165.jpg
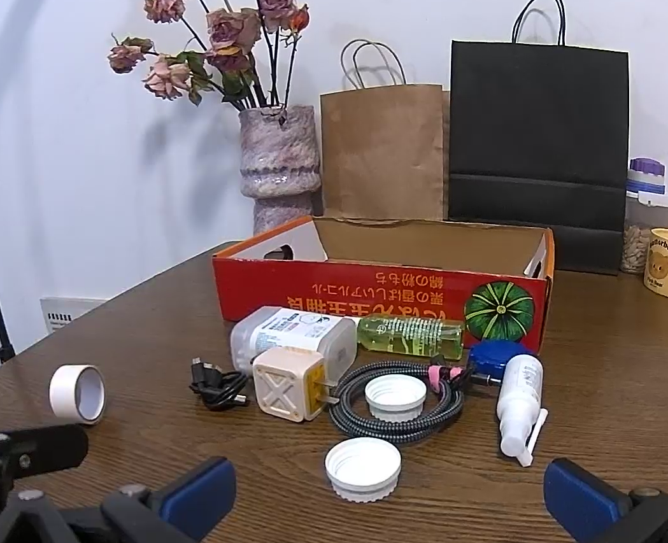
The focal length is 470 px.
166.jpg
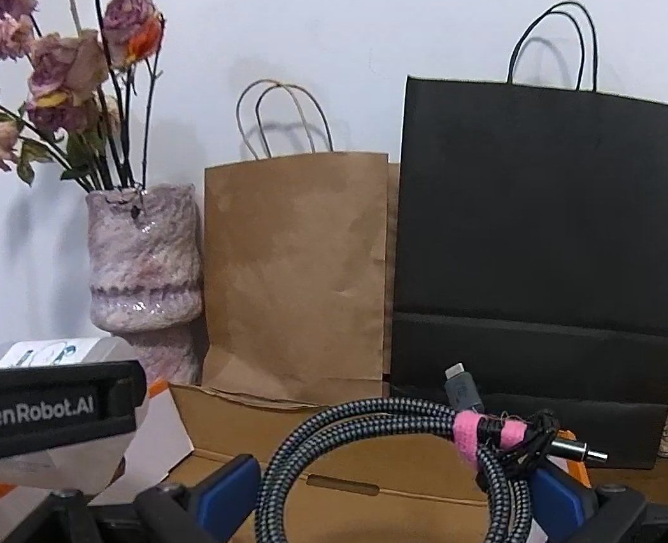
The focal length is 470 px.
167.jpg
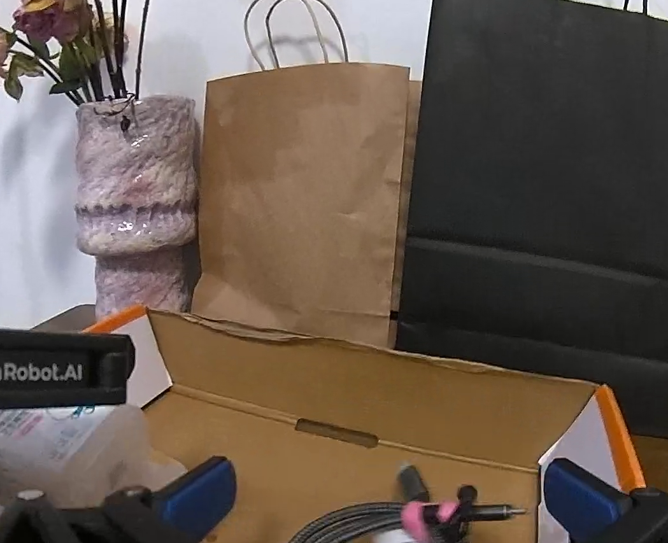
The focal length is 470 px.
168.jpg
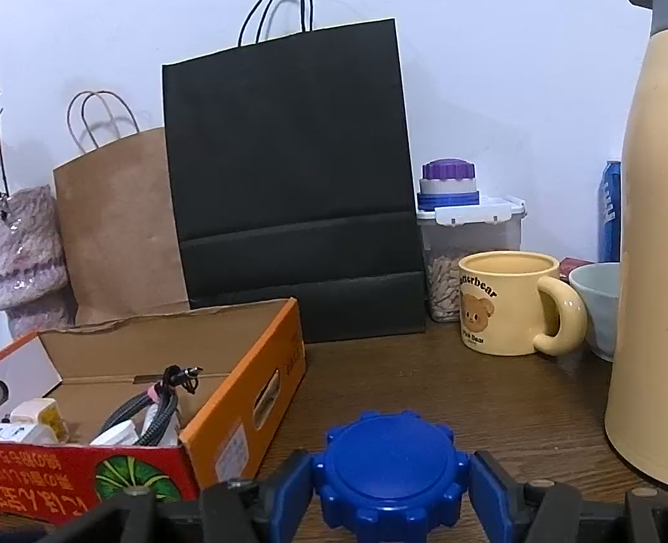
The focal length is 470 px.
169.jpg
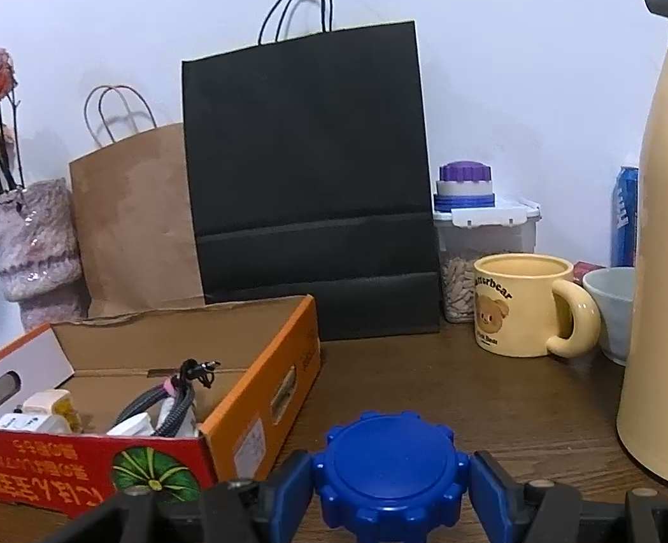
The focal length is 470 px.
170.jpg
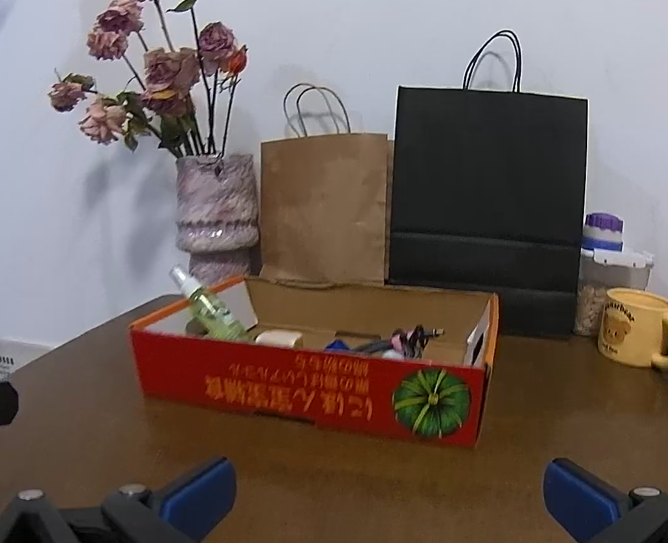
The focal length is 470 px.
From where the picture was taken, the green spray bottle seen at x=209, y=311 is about 49.6 centimetres away.
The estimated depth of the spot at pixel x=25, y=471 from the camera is 30.1 centimetres.
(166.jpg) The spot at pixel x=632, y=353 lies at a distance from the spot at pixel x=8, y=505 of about 47.3 centimetres.
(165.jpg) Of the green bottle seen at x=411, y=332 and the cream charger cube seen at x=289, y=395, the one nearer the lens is the cream charger cube.
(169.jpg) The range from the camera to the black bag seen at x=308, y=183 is 47.8 centimetres.
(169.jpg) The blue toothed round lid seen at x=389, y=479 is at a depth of 12.4 centimetres.
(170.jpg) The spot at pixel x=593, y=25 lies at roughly 58.9 centimetres from the camera.
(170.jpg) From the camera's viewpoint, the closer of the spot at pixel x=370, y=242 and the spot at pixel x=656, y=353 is the spot at pixel x=656, y=353.
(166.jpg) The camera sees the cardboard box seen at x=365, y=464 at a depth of 33.7 centimetres.
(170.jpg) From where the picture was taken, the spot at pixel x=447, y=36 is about 66.2 centimetres away.
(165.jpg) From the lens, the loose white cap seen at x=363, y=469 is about 23.6 centimetres away.
